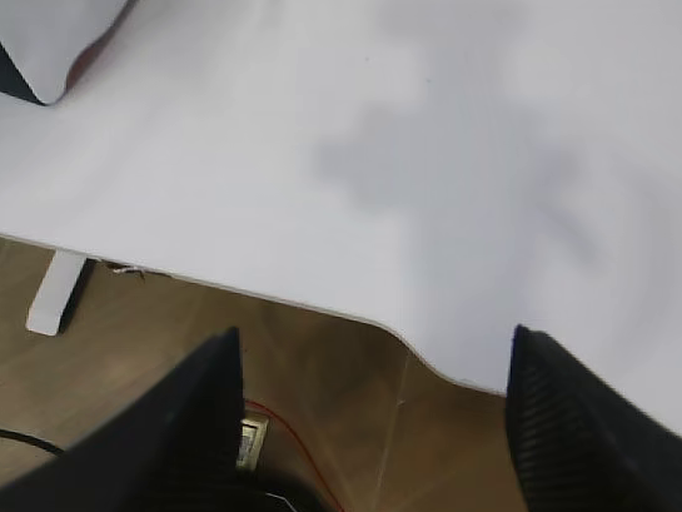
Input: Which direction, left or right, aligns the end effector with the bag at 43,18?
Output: Left
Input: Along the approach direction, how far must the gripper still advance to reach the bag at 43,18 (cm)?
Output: 32.3 centimeters
